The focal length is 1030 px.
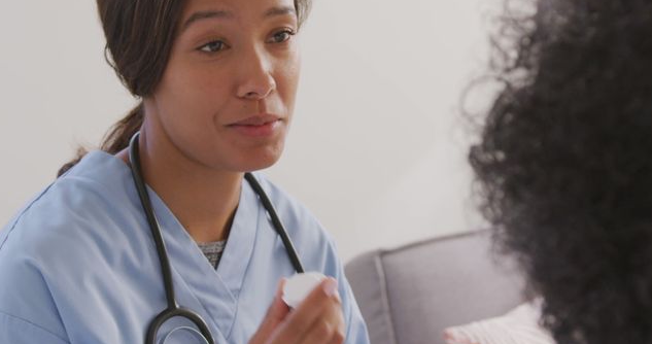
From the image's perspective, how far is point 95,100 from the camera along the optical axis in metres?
2.13

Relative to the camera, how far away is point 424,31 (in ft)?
8.58

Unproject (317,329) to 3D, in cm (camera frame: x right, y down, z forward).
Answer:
(-1, 16, 105)

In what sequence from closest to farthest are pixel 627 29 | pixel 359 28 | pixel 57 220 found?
pixel 627 29 < pixel 57 220 < pixel 359 28

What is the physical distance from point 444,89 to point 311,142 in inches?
17.1

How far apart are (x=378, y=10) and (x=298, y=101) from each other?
0.31 meters

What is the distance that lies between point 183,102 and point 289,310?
306 millimetres

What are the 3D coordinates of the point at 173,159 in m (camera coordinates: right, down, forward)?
(-0.19, -0.02, 1.29)

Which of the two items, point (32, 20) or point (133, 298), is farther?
point (32, 20)

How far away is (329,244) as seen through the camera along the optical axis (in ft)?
4.82

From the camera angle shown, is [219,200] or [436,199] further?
[436,199]

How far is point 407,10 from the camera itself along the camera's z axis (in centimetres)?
257

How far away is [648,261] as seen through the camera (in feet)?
2.06

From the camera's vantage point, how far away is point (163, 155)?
1.29 metres

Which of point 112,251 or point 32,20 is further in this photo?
point 32,20

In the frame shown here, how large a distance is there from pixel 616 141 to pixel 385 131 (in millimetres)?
1954

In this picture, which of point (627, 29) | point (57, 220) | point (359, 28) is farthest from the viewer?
point (359, 28)

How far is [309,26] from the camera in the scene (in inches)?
95.6

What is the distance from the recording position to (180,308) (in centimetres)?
121

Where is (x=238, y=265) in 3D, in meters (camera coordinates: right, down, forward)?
(-0.11, 0.12, 1.33)

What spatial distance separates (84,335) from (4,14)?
1.08 meters

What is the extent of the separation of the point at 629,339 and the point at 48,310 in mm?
669

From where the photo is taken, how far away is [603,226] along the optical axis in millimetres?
645
